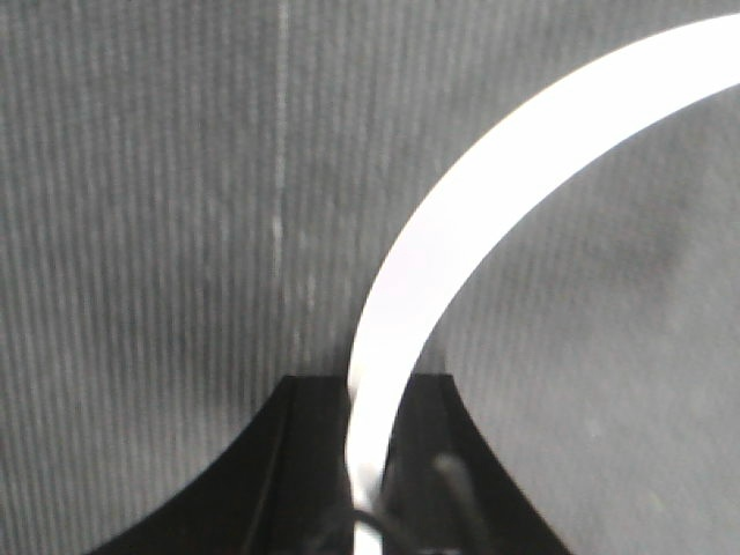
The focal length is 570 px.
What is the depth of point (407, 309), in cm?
9.9
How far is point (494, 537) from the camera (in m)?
0.067
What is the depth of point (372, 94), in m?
0.100
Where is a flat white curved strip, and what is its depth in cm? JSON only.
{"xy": [463, 232], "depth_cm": 9.5}
